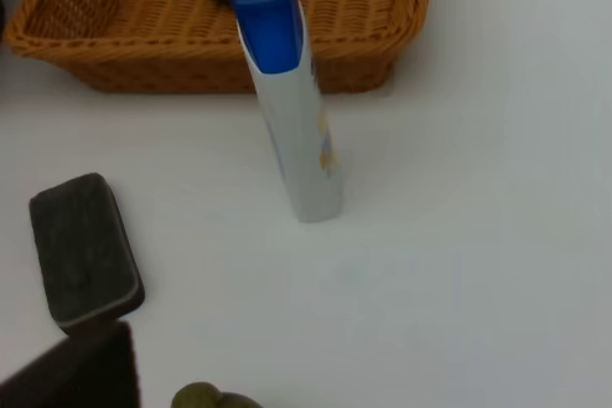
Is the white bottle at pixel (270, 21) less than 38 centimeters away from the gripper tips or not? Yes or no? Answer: yes
